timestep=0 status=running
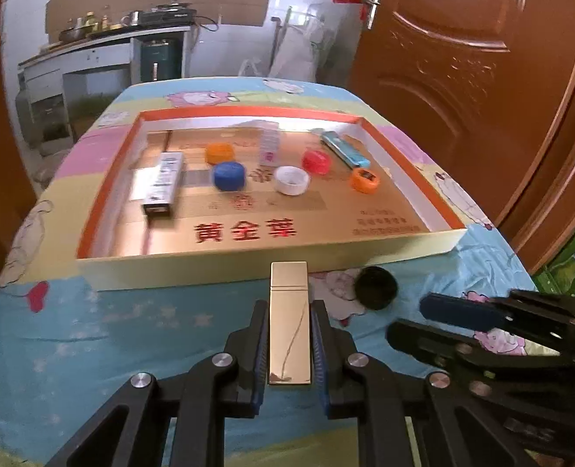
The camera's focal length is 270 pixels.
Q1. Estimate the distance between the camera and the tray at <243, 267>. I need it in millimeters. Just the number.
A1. 157

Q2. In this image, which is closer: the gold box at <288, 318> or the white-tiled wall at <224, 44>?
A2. gold box

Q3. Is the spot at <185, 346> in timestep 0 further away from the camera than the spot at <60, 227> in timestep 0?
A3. No.

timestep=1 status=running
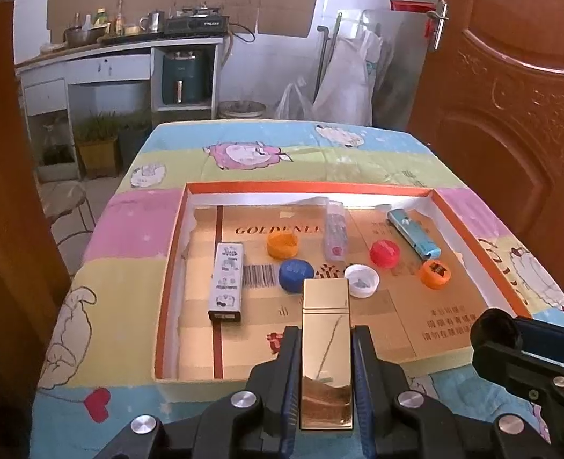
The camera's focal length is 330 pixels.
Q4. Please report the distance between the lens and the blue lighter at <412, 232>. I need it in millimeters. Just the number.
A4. 335

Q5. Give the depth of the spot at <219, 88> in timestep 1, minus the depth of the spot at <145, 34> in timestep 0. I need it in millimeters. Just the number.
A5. 714

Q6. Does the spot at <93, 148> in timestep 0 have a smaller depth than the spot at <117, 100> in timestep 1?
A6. Yes.

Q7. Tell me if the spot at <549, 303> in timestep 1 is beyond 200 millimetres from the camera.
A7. Yes.

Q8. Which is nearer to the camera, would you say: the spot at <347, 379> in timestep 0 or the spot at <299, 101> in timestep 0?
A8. spot at <347, 379> in timestep 0

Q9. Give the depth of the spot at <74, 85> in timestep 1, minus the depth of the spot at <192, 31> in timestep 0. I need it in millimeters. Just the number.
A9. 202

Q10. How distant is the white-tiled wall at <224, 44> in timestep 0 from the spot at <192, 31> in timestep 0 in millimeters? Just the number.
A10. 391

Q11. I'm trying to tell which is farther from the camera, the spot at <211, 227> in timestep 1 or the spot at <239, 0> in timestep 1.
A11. spot at <239, 0> in timestep 1

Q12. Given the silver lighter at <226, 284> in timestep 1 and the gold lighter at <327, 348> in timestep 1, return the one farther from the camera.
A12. silver lighter

